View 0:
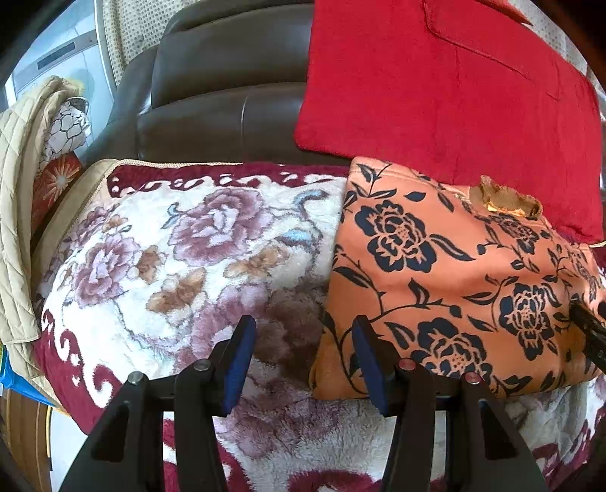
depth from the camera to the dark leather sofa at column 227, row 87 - 35.5 centimeters
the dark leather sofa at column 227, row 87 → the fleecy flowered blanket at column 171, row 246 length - 34.8 centimeters
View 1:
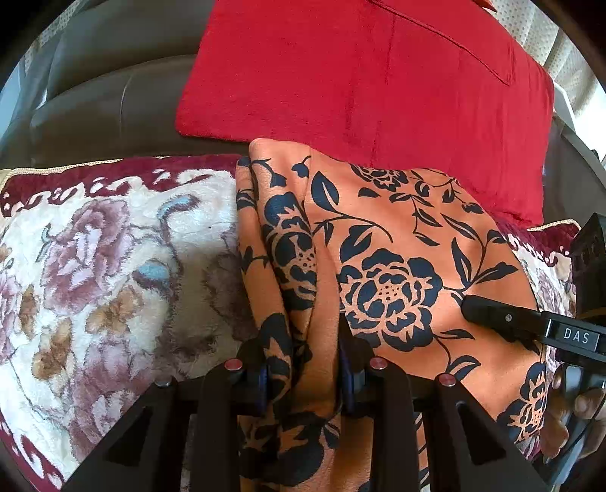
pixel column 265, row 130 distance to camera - 26.1 centimeters
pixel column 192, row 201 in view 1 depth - 17.7 centimeters
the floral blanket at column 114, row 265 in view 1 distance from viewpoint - 14.5 centimeters
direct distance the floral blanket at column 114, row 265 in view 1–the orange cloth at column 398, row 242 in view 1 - 22.5 centimeters
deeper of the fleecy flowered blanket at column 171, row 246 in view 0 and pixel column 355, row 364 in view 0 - the fleecy flowered blanket at column 171, row 246 in view 0
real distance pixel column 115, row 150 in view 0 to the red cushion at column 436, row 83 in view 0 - 75.4 centimeters
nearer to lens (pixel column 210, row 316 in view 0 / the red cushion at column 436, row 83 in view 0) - pixel column 210, row 316 in view 0
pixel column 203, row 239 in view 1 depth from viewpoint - 15.9 centimeters
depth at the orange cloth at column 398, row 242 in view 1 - 16.3 centimeters
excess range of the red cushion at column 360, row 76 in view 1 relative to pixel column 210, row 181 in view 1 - 4.7 centimeters
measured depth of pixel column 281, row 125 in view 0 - 33.9 centimeters
